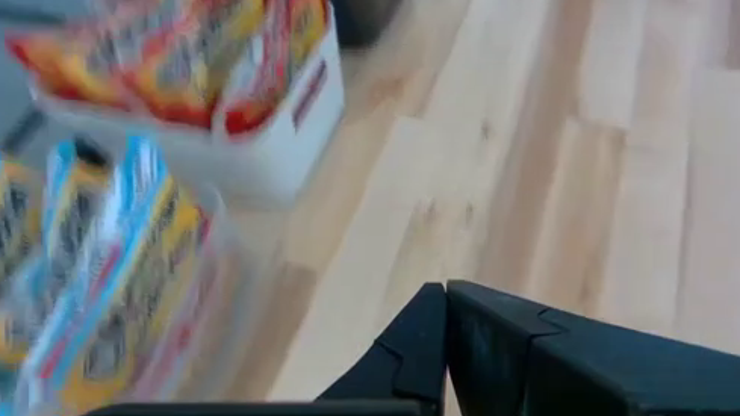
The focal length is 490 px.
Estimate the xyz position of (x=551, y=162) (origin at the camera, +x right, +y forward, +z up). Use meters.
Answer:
(0.135, 0.359, 0.034)

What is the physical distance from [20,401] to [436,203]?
0.850 feet

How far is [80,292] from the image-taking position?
0.758 ft

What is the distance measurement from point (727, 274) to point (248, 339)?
30.8 cm

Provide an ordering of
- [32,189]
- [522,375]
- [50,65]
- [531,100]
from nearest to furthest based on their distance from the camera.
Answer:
[522,375] → [32,189] → [50,65] → [531,100]

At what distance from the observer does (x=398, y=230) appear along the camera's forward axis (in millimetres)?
350

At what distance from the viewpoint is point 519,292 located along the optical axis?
30.9 centimetres

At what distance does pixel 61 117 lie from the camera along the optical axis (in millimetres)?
366

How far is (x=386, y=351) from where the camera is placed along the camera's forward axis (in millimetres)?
71

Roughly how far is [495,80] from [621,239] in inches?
6.81

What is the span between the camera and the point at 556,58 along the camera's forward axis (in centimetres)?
41.8

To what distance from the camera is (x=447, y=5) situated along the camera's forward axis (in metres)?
0.478

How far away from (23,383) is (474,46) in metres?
0.400

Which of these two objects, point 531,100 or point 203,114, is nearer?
point 203,114

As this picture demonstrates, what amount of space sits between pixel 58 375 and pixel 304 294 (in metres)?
0.151

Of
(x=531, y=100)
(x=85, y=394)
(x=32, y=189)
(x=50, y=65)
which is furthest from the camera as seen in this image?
(x=531, y=100)

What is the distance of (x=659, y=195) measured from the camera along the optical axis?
0.329m

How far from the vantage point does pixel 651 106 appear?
37.2cm

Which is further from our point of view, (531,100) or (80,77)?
(531,100)

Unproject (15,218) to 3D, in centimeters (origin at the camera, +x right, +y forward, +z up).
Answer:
(-20.4, 29.1, -0.6)

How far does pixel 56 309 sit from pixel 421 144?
262mm

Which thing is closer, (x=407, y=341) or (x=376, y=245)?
(x=407, y=341)

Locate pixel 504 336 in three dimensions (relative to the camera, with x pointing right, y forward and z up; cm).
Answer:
(2.0, 7.2, -1.9)
